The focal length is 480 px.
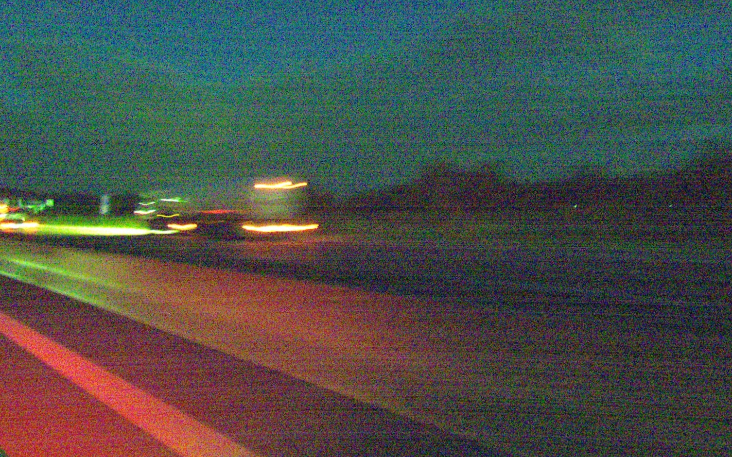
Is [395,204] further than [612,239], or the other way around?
[395,204]

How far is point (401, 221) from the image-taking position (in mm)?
32251

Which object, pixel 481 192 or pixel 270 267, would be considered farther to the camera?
pixel 481 192

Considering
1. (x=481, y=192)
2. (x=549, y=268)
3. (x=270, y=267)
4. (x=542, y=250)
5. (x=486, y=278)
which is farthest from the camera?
(x=481, y=192)

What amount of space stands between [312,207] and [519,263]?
1262 cm

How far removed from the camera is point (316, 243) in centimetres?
2387

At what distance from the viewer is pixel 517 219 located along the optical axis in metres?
27.2

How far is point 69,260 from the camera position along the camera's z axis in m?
9.01

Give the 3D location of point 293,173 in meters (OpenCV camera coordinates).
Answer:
(-3.53, -2.64, 23.61)

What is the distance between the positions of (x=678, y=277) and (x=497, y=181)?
24.5 m

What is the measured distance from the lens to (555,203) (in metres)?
31.6

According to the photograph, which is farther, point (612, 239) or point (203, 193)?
point (203, 193)

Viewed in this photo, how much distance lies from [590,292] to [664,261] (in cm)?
693

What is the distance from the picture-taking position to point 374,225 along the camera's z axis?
3284 centimetres

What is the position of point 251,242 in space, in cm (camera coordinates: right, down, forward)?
(-591, 66, 2501)

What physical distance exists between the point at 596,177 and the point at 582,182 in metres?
0.88

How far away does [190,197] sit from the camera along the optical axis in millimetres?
29411

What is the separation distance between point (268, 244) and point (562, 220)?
50.3 ft

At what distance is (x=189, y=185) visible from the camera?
100 ft

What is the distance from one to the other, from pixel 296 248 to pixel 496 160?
69.3 ft

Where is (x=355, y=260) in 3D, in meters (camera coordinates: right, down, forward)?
(-0.35, 1.01, 15.87)

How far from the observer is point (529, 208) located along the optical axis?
32680 millimetres

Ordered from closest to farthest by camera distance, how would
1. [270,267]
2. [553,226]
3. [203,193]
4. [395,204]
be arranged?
[270,267]
[553,226]
[203,193]
[395,204]
